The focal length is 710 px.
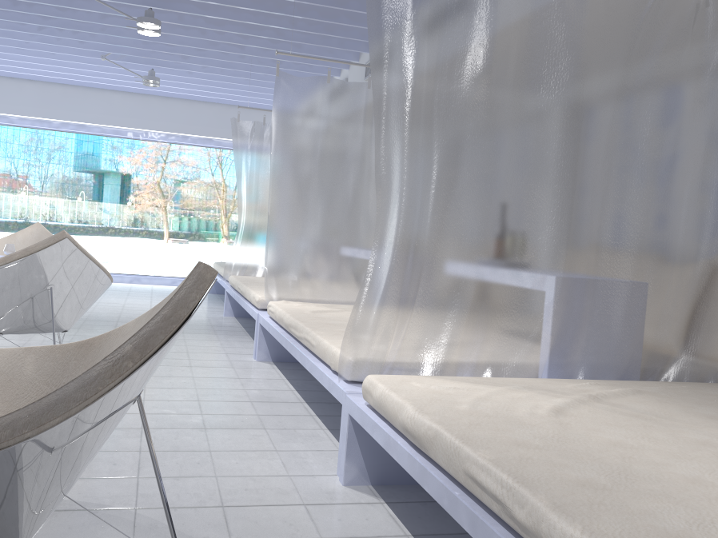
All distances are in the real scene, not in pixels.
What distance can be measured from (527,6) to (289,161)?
2257 millimetres

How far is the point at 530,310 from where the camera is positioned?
2612 mm

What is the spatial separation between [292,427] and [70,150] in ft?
28.7

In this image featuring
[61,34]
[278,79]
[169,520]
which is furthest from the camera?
[61,34]

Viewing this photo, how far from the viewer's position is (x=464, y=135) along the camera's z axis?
8.18ft

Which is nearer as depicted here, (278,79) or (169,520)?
(169,520)

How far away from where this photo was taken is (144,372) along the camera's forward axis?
1312 mm

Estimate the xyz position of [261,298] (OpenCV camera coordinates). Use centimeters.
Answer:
(-64, 20, 469)

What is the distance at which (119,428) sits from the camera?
283cm

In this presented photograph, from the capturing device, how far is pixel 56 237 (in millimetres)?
3396

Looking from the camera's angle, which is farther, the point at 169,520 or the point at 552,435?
the point at 552,435

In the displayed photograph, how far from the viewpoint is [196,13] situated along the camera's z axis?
17.8 feet

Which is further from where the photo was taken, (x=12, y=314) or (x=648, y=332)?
(x=12, y=314)

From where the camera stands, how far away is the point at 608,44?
2637mm

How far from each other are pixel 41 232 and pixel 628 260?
4.51 meters

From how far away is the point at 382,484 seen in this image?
2432 mm

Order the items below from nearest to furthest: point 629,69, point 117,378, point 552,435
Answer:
point 117,378, point 552,435, point 629,69

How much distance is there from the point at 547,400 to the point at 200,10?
14.7 feet

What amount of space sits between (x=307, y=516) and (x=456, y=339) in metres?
0.80

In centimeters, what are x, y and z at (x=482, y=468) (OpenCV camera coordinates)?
(25, 41, 147)

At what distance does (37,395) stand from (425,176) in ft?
4.66

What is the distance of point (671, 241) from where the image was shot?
273 cm

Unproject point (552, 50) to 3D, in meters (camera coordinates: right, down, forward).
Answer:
(0.70, -0.79, 2.57)
